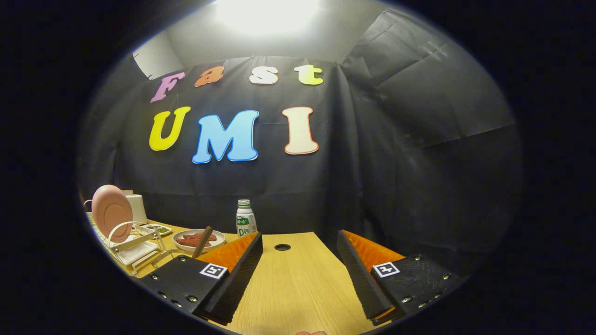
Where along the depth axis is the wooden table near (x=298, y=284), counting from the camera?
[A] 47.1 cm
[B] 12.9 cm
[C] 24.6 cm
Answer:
C
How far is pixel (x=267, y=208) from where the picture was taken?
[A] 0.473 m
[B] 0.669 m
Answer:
B
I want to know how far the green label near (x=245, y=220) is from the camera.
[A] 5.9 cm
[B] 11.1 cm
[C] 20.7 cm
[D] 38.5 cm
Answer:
D
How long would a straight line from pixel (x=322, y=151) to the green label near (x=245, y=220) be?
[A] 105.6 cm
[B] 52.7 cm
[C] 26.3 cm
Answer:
B
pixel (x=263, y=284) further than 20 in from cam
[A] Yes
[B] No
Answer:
B
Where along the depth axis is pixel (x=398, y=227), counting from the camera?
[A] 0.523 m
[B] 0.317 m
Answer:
A
